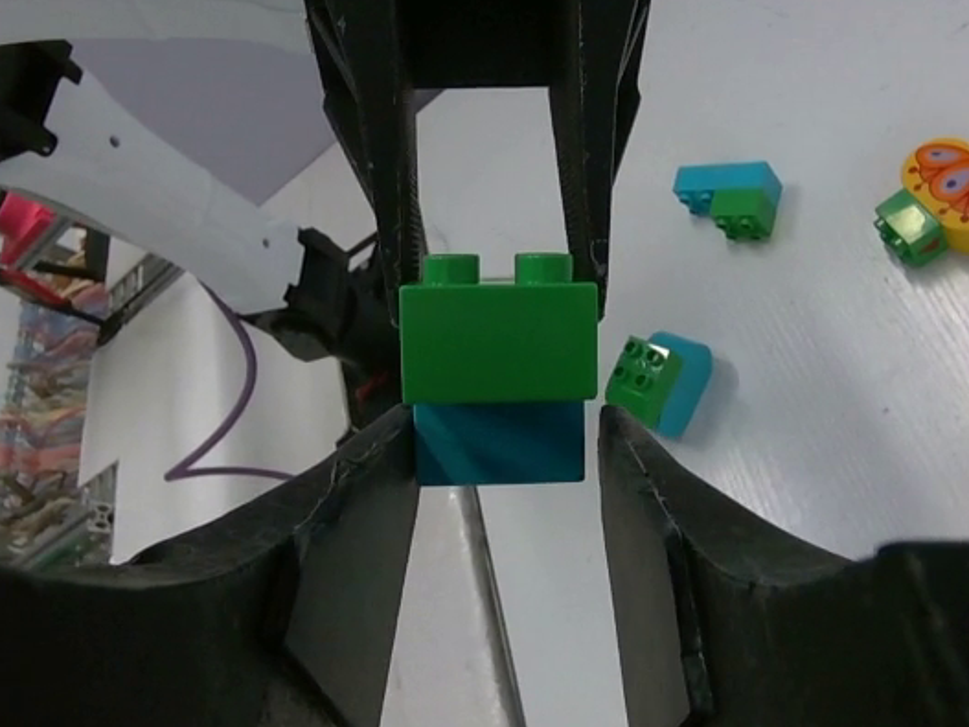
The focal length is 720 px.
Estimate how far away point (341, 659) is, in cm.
8.9
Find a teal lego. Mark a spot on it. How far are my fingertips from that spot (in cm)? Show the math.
Where the fingertips would meet: pixel (509, 419), depth ≈ 14.9 cm
Teal lego: pixel (497, 440), depth ≈ 13.5 cm
Forward = object depth − fingertip depth = 13.5 − 14.9 = -1.4 cm
Right of the fingertips ≈ -0.2 cm
Down from the fingertips ≈ 0.2 cm
Total distance = √(forward² + right² + down²) = √((-1.4)² + (-0.2)² + 0.2²) = 1.4 cm
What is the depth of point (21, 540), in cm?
182.1
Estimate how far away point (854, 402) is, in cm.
40.8
